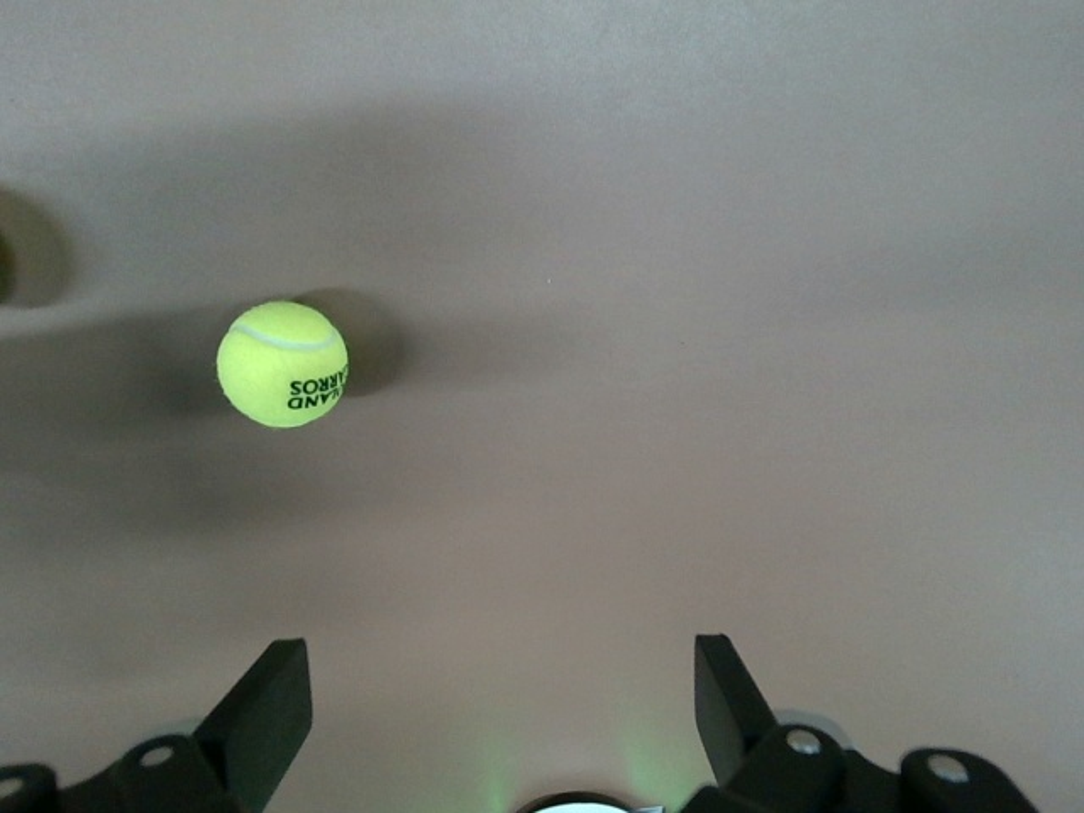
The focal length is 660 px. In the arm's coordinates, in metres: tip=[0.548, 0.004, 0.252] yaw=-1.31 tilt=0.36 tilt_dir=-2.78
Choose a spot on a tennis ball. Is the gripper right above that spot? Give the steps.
Tennis ball: at (280, 354)
Going straight down, the gripper lands at: (505, 315)
Gap right in the image: about -0.117 m
Gap up in the image: about 0.000 m
Image right, in the arm's axes = (cos(yaw), sin(yaw)) = (cos(-1.31), sin(-1.31)) = (0.258, -0.966)
Image up, in the arm's axes = (-sin(yaw), cos(yaw)) = (0.966, 0.258)
Move = gap right * image right + gap up * image up = -0.117 * (0.258, -0.966) + 0.000 * (0.966, 0.258) = (-0.030, 0.113) m
Target = tip + move = (0.548, 0.004) + (-0.030, 0.113) = (0.518, 0.117) m
Length of the move = sqrt((-0.030)^2 + 0.113^2) = 0.117 m
Lined up (within 0.02 m)? 0.117 >= 0.02, so no
